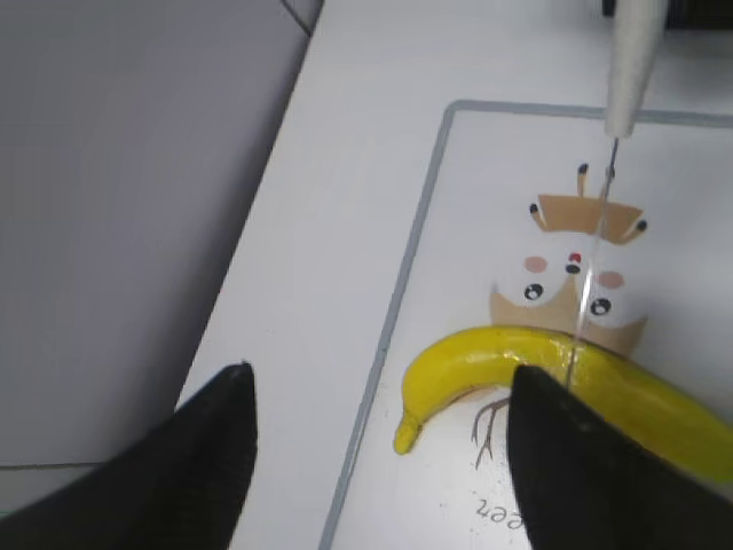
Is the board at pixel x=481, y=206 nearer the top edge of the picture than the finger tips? Yep.
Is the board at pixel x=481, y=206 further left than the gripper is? Nope.
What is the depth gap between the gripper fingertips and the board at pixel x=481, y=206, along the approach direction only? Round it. 26 centimeters.
